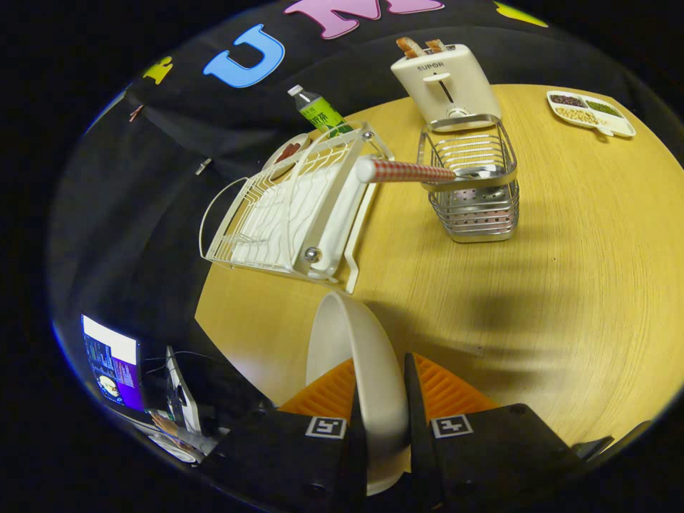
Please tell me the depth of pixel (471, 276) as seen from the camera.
~19.4 centimetres
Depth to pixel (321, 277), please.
~28.1 centimetres
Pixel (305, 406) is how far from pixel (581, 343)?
~20.8 centimetres
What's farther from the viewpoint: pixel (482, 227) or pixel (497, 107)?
pixel (497, 107)
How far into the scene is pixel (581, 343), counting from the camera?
~9.8 centimetres
